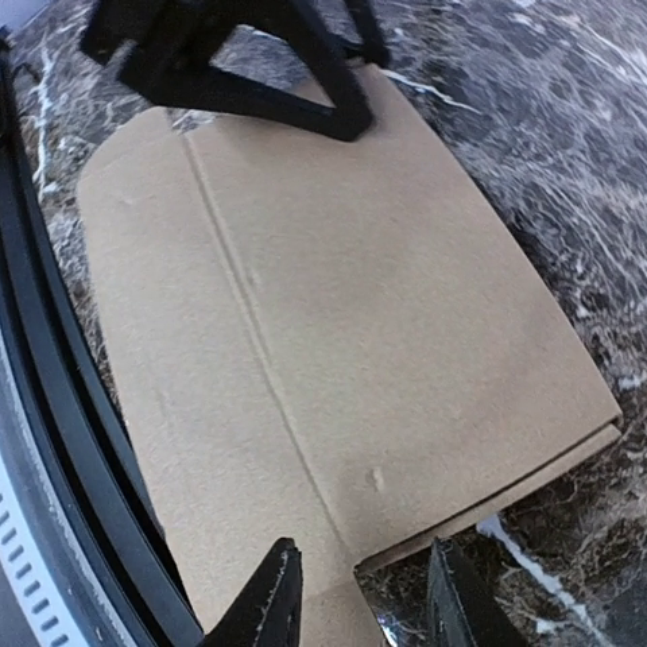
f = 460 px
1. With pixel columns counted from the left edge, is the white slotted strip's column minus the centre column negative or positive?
negative
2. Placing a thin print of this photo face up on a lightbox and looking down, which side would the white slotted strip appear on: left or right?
left
